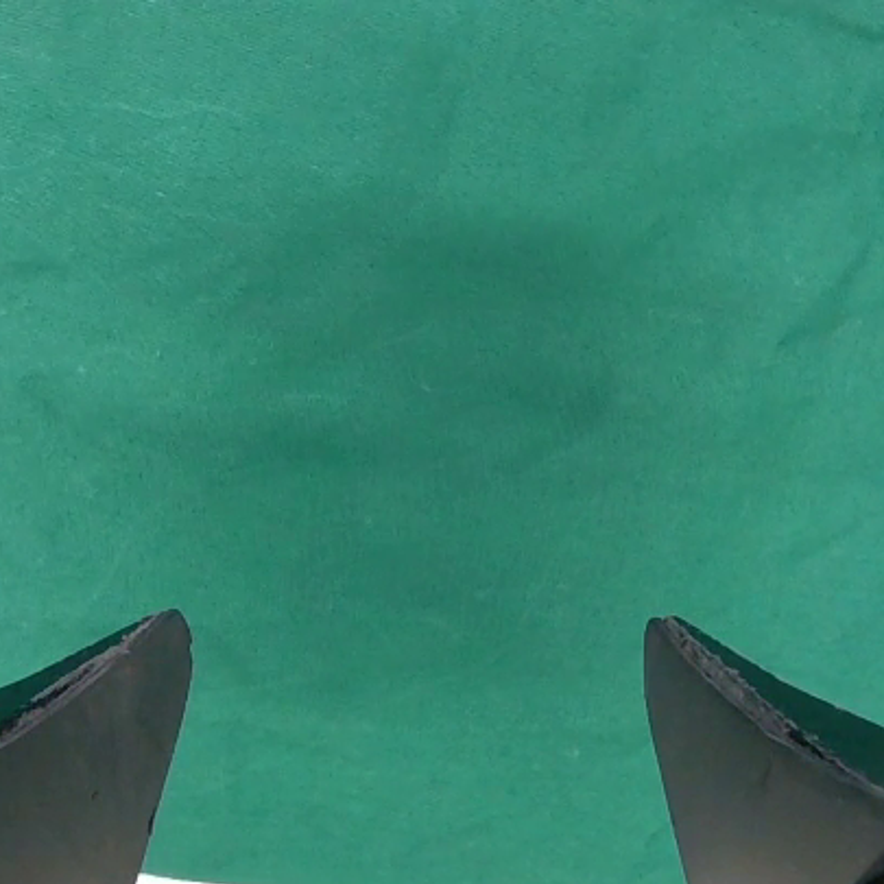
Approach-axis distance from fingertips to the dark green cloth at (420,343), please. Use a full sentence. In the pointing direction, the distance still to close between the jaws and the dark green cloth is 4.2 inches.
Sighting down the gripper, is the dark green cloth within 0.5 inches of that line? no
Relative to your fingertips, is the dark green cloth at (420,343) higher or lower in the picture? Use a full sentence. In the picture, the dark green cloth at (420,343) appears higher than the fingertips.
